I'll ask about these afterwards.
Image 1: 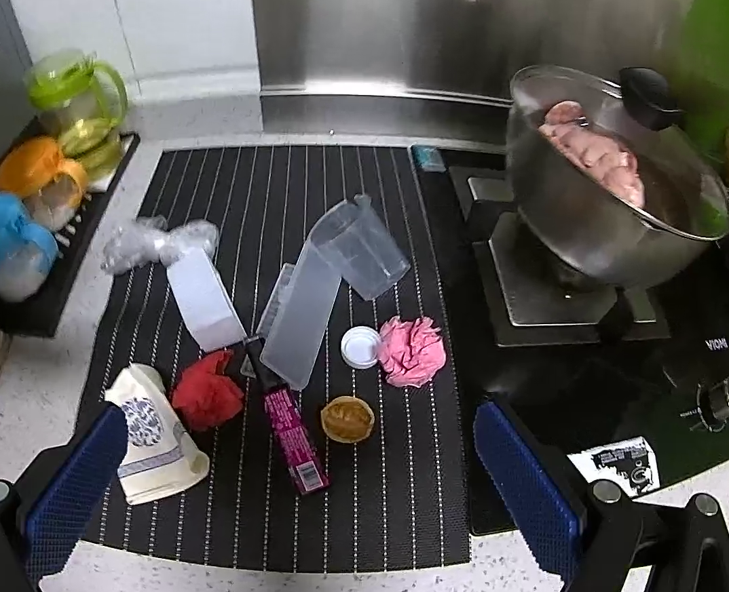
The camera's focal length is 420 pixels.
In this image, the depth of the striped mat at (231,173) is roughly 17.2 inches.
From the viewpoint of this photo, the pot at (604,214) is 9.6 inches away.
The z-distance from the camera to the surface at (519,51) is 16.3 inches.
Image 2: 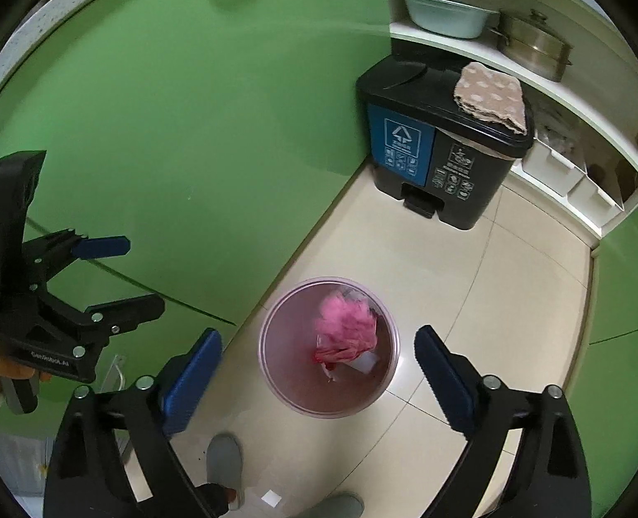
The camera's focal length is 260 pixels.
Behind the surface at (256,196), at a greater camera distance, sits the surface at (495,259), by 6.8 inches.
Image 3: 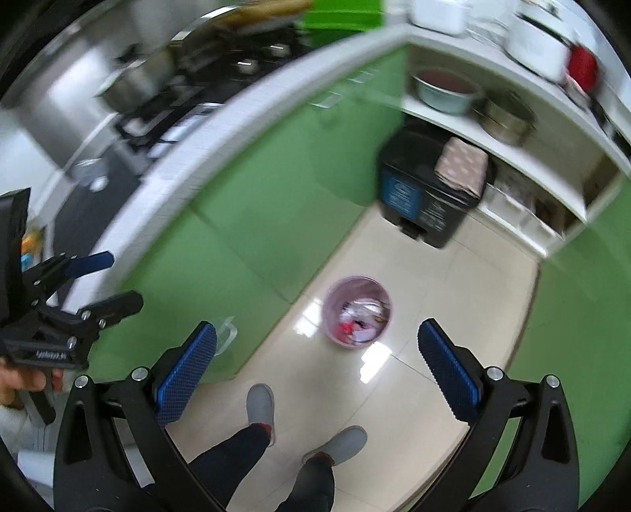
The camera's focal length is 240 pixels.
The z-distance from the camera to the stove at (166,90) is 14.8 inches.
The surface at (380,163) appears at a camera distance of 31.4 inches.
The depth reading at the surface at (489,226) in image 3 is 38.4 inches.
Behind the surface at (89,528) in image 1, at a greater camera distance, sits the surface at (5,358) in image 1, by 2.3 inches.
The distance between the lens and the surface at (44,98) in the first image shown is 11.9 inches.
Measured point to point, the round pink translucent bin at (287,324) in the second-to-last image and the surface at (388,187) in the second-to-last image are 20.8 inches apart.
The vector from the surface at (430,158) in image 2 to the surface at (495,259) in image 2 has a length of 14.1 inches.
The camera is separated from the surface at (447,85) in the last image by 27.7 inches.
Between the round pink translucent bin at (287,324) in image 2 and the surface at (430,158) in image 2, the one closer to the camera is the round pink translucent bin at (287,324) in image 2.
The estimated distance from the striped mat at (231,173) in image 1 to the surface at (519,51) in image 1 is 14.7 inches.
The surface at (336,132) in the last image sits 21.5 inches from the camera.
